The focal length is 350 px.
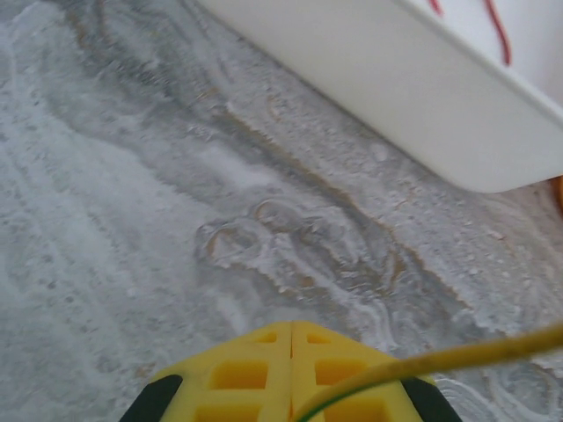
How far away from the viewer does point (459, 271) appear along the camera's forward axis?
18.4cm

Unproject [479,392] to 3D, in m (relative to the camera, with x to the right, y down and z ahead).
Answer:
(0.095, 0.088, 0.167)

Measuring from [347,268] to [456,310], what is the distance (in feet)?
0.211

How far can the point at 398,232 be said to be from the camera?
0.586 feet

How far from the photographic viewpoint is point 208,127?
163 millimetres

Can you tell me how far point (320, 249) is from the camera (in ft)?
0.534

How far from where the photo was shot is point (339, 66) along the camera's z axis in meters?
0.157

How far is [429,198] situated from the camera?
0.192 metres

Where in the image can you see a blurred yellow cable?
[457,356]

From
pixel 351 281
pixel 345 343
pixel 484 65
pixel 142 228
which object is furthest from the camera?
pixel 351 281

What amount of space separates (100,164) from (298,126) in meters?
0.095

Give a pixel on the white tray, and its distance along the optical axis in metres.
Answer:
[422,105], 0.150 metres

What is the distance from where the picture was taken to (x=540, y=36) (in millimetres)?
259

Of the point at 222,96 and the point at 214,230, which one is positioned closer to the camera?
the point at 214,230

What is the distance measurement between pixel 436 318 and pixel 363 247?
51 mm

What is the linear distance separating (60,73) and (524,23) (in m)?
0.315

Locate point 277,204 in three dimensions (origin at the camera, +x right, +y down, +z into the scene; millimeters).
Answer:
(-4, -3, 163)

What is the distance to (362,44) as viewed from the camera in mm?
139

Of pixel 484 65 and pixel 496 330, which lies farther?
pixel 496 330
